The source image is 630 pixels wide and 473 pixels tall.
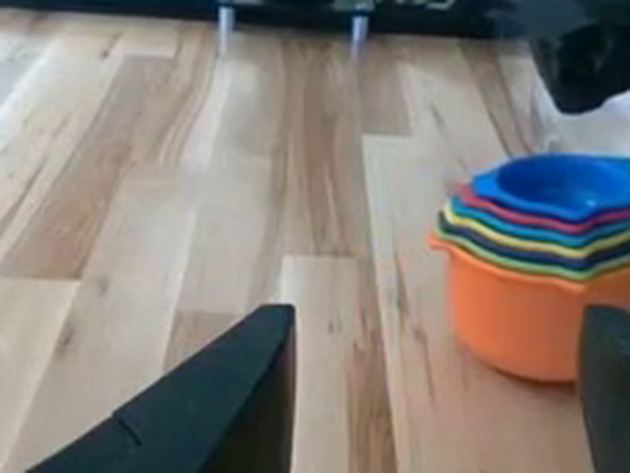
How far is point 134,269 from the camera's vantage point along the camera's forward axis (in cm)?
41.8

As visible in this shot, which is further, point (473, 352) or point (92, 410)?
point (473, 352)

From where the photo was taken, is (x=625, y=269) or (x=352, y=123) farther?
(x=352, y=123)

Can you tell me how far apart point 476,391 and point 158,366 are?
0.126 meters

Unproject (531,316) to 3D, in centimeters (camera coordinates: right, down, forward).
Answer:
(8.3, 3.0, 34.0)

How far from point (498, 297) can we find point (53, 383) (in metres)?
0.172

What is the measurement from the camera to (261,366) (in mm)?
87

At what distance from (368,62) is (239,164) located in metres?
0.203

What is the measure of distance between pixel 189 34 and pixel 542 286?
1.481 feet

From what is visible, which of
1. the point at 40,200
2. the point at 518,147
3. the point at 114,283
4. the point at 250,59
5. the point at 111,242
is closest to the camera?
the point at 114,283

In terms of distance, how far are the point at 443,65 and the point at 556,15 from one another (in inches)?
15.27

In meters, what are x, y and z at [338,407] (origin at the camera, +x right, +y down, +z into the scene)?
(0.009, 0.065, 0.345)

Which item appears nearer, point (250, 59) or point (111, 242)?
point (111, 242)

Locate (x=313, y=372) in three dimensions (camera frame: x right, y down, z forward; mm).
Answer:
(0, 54, 362)

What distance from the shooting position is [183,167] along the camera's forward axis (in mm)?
506

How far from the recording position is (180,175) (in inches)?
19.65

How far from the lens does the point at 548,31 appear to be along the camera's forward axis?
0.292 metres

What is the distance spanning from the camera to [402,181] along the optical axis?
20.01 inches

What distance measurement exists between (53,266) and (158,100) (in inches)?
7.88

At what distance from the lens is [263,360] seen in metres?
0.088

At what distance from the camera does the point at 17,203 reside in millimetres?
461

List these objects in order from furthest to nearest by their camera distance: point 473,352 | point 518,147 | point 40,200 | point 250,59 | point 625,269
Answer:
point 250,59
point 518,147
point 40,200
point 473,352
point 625,269

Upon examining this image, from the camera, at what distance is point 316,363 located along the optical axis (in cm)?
36.5
